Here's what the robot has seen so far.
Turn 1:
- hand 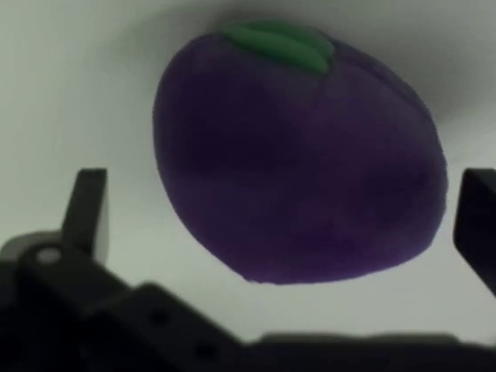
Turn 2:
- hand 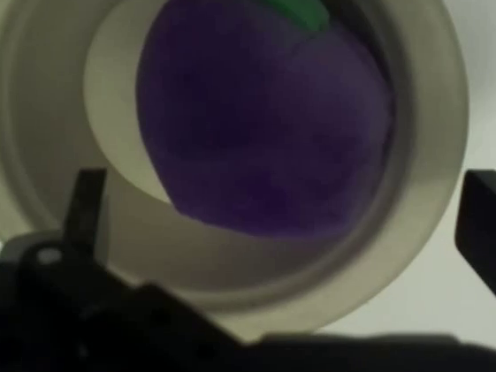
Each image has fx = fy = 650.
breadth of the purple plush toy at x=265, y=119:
0.074 meters
